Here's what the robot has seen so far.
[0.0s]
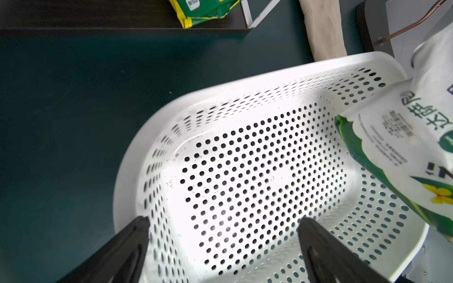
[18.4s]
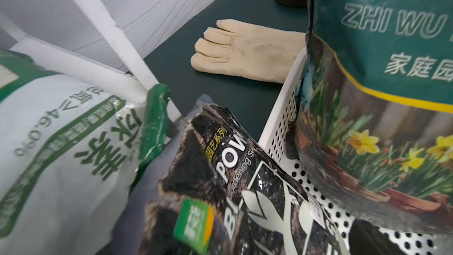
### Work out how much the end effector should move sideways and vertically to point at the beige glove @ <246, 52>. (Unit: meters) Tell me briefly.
Jog 0.008 m to the left and 0.007 m up.

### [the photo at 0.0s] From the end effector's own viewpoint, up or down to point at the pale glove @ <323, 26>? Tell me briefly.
Up, in the image.

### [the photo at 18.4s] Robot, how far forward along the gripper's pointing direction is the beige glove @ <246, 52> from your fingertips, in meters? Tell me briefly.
The beige glove @ <246, 52> is 0.334 m ahead.

